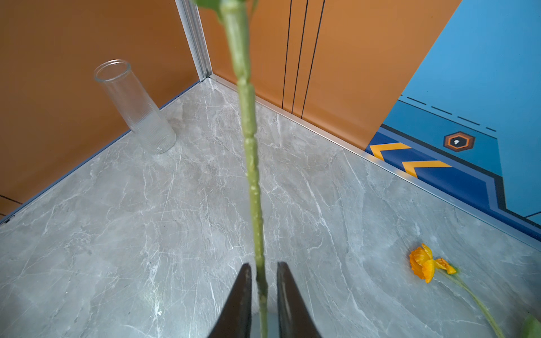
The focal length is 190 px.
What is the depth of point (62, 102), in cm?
45.4
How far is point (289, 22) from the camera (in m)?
0.43
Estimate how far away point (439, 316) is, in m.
0.32
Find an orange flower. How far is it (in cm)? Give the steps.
Pixel: (423, 263)
Endpoints: (421, 278), (435, 259)
Size in the image = √((435 - 421)² + (278 - 259)²) = 24 px
Physical size ≈ 4.1 cm
Depth = focal length · physical size / size in the image = 190 · 4.1 / 24 = 32.5 cm
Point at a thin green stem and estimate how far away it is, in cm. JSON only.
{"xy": [453, 277], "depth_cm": 35.0}
